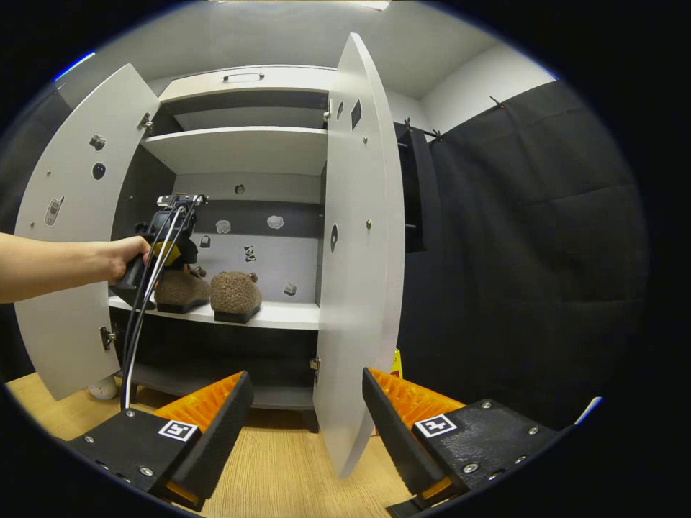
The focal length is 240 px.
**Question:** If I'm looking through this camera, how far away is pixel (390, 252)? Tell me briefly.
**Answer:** Somewhere near 166 mm.

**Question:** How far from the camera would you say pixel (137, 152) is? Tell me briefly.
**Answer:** It's about 325 mm away.

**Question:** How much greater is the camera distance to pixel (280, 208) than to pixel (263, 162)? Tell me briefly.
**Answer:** Around 103 mm, I think.

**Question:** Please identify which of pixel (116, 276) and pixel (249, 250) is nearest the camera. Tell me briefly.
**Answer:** That would be pixel (116, 276).

